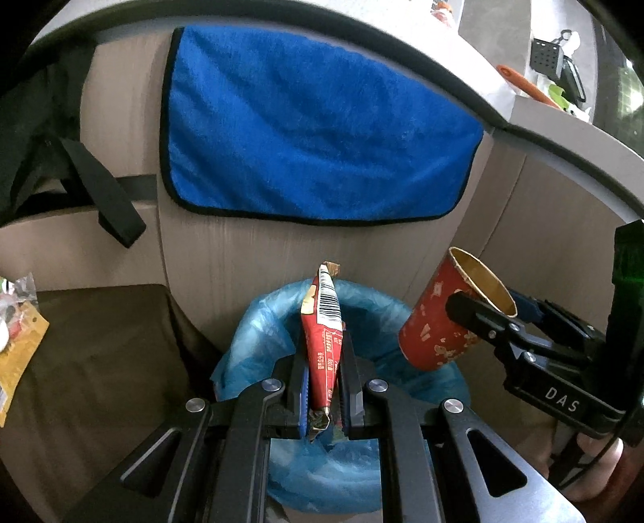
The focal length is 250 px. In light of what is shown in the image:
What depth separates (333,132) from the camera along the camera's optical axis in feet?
0.622

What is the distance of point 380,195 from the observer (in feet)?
0.818

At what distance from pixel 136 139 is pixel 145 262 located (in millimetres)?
125

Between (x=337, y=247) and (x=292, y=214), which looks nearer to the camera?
(x=292, y=214)

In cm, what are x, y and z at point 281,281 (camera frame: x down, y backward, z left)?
(1.1, -29.0, 4.9)

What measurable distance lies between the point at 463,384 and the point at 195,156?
32.9cm

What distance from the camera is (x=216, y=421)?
0.061m

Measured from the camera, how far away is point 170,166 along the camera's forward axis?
0.156 m

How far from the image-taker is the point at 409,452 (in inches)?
1.75

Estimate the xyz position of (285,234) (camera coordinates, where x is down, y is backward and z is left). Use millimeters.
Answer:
(-39, -252, 38)

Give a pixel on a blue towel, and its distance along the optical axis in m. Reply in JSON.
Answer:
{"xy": [314, 137], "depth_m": 0.187}

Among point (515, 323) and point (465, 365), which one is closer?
point (515, 323)

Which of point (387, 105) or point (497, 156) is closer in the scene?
point (387, 105)

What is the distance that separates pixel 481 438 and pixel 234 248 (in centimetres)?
24.3

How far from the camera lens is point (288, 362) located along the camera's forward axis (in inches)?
3.65

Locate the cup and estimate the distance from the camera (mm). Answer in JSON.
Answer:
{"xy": [439, 330], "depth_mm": 155}

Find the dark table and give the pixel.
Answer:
[101,342]

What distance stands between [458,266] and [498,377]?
291 millimetres

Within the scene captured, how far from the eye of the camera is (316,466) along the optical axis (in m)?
0.132

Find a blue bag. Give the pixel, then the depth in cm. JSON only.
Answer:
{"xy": [258, 330], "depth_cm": 22.0}

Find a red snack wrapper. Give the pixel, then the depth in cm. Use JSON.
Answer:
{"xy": [322, 334], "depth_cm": 9.8}

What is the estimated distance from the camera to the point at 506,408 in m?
0.262
